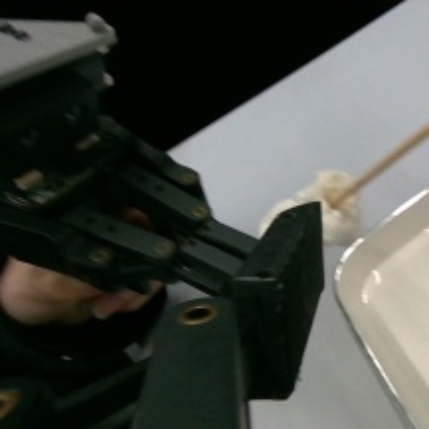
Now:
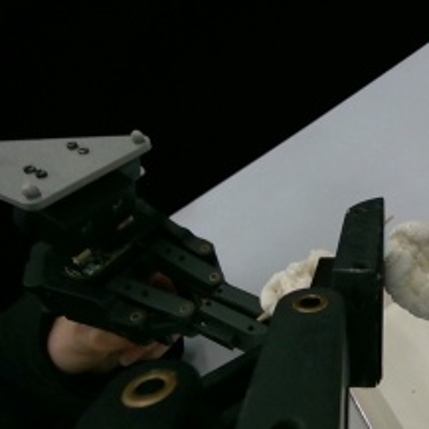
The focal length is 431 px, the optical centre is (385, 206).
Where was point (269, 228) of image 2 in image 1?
[267, 165]
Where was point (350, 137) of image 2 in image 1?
[359, 70]
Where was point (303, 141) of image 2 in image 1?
[306, 77]
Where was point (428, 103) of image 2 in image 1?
out of view
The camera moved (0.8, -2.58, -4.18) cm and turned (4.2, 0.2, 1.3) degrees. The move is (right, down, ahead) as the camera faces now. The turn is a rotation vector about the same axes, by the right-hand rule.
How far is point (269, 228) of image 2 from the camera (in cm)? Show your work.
Same point in image 1: (267, 165)
Lens distortion: small
With the camera's turn undone = (267, 165) rotated by (-4.2, -0.2, -1.3) degrees = (265, 199)
Parallax in y = 199 - 228 = -29 px
Pixels from centre = 199 - 206 = -7 px
Depth = (focal length * move down - pixels from centre * move ahead) / parallax = (431 * (-2.58) - (-7) * (-4.18)) / (-29) = (-1111.98 - 29.26) / (-29) = -1141.24 / (-29) = 39.4 cm
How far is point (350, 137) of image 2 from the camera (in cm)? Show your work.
Same point in image 1: (359, 70)
Lens distortion: small
With the camera's turn undone = (359, 70) rotated by (-4.2, -0.2, -1.3) degrees = (355, 105)
Parallax in y = 105 - 137 = -32 px
Pixels from centre = 105 - 206 = -101 px
Depth = (focal length * move down - pixels from centre * move ahead) / parallax = (431 * (-2.58) - (-101) * (-4.18)) / (-32) = (-1111.98 - 422.18) / (-32) = -1534.16 / (-32) = 47.9 cm
